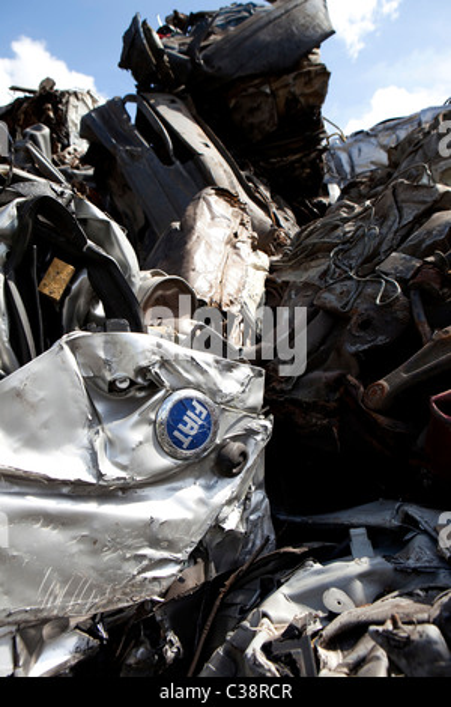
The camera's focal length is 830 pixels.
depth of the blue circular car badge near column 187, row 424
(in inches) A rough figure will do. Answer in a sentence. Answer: It's 40 inches away.
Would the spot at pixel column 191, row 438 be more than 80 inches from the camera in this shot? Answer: No
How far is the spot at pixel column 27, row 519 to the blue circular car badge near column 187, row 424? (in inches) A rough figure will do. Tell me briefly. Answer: ~9 inches
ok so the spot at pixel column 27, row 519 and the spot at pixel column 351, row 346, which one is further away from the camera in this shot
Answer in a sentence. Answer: The spot at pixel column 351, row 346 is the more distant one.
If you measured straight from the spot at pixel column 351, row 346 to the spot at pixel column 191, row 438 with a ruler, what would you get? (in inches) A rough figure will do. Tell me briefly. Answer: Looks like 14 inches.
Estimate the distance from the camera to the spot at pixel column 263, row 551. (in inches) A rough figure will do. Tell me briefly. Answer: 45 inches, roughly.
